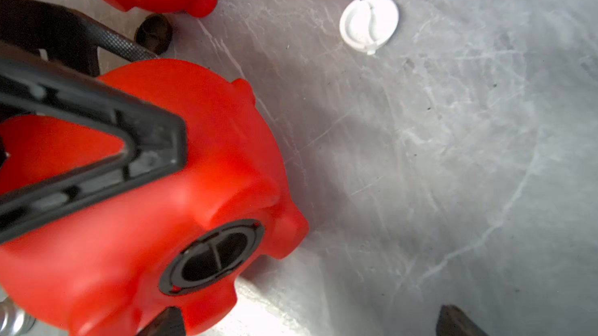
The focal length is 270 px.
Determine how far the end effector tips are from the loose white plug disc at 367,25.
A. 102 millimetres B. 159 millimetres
B

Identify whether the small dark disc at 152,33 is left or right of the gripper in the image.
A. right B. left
B

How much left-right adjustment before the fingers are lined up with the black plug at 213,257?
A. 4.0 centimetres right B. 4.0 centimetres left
B

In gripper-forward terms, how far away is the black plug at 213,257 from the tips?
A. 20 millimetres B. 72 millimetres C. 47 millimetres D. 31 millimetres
A

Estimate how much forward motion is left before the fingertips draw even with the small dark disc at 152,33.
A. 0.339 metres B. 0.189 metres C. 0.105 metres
B

